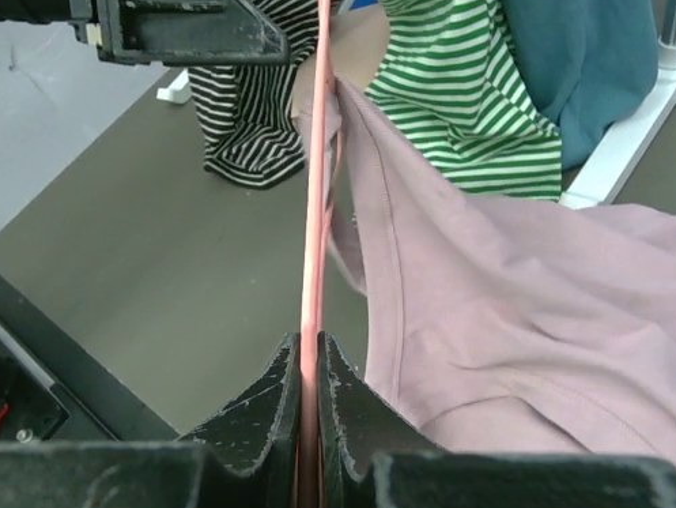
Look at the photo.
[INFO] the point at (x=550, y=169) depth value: 17.2 inches
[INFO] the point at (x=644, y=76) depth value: 16.5 inches
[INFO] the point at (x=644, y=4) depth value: 14.9 inches
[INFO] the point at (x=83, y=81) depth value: 30.7 inches
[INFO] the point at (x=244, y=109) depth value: 22.2 inches
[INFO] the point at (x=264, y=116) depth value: 23.5 inches
